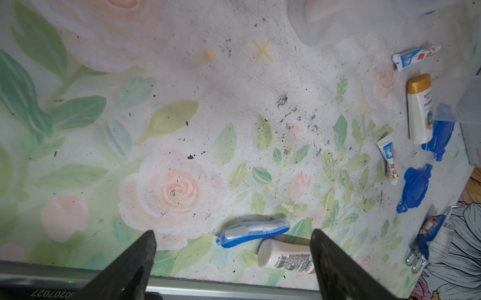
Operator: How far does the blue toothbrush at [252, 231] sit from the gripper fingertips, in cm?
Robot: 13.8
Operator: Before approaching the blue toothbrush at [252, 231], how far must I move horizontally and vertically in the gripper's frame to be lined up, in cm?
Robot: right by 2.3 and down by 10.6
